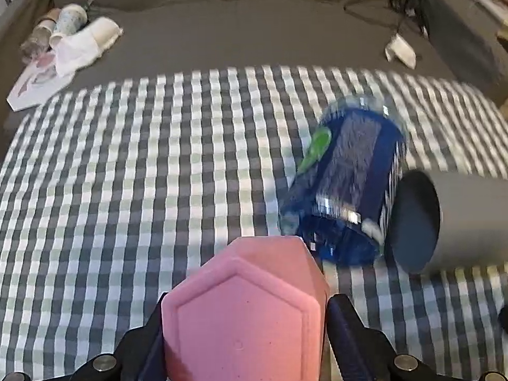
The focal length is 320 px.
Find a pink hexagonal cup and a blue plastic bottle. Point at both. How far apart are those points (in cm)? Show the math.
Pink hexagonal cup: pixel (243, 322), depth ≈ 8.9 cm
Blue plastic bottle: pixel (337, 203), depth ≈ 16.6 cm
Gap in the image plane ≈ 6.0 cm
Depth gap = 16.6 − 8.9 = 7.7 cm
Total distance = √(gap in the image plane² + depth gap²) = √(6.0² + 7.7²) = 9.8 cm
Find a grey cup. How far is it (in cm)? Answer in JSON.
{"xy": [450, 220], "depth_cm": 16.2}
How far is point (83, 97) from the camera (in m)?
0.300
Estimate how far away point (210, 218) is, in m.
0.234
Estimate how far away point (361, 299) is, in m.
0.206
